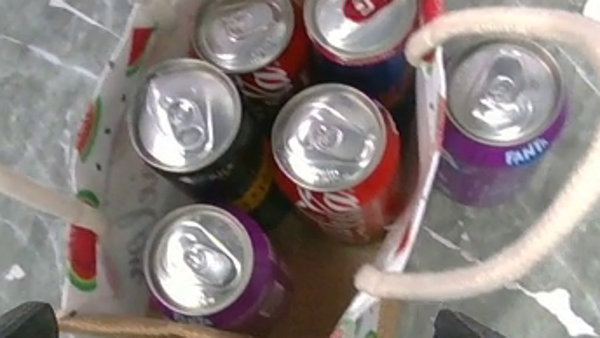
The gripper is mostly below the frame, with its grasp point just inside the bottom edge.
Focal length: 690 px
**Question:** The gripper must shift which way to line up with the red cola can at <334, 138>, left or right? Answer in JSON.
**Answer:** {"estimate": "right"}

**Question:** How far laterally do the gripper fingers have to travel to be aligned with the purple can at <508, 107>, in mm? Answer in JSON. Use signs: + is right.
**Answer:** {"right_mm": 115}

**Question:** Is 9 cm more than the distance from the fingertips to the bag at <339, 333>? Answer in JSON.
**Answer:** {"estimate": false}

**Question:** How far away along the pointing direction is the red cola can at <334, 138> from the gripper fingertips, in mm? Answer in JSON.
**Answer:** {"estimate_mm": 165}

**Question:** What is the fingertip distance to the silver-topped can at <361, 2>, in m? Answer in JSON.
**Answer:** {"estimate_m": 0.215}

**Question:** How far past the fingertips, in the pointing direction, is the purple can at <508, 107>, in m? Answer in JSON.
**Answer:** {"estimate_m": 0.167}

